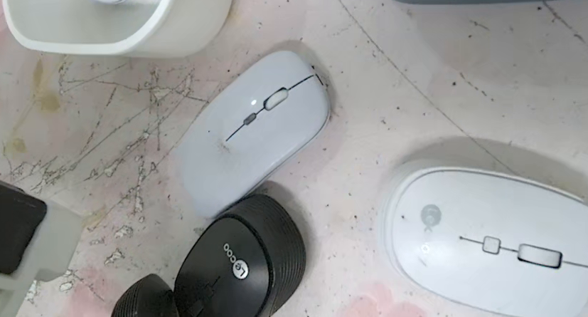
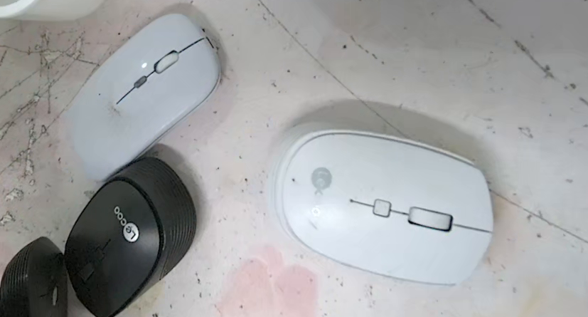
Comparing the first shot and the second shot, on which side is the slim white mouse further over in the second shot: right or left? left
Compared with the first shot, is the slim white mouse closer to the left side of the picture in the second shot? yes
